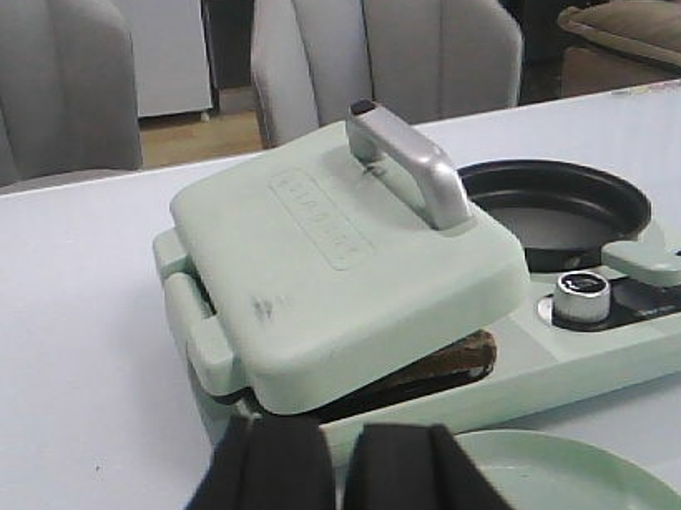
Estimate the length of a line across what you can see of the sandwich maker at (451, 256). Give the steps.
Real size ≈ 17.5 cm
Edge pixels: (416, 130), (499, 421)
Size in pixels = √((499 - 416)² + (421 - 130)²) = 303 px
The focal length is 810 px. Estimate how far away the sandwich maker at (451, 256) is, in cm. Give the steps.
Distance from the camera = focal length × real size / size in pixels = 810 × 17.5 / 303 = 46.8 cm
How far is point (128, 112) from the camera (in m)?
1.664
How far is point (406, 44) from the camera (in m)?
1.442
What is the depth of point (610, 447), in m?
0.490
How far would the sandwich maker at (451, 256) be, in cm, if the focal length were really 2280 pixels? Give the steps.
Distance from the camera = focal length × real size / size in pixels = 2280 × 17.5 / 303 = 131.7 cm
